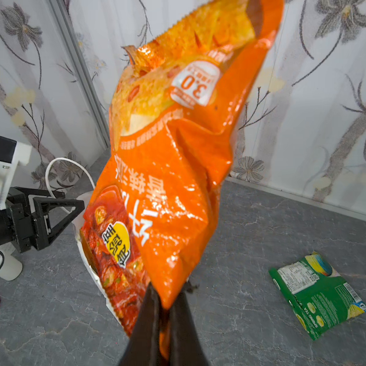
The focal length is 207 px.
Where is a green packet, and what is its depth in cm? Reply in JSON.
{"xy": [320, 294], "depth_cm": 44.5}
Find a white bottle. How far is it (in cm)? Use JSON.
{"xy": [6, 266], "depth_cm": 55.3}
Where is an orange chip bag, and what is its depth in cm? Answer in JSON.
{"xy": [174, 159], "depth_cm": 7.4}
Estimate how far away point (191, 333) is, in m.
0.063
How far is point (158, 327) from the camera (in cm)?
6.8
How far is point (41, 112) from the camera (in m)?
0.653
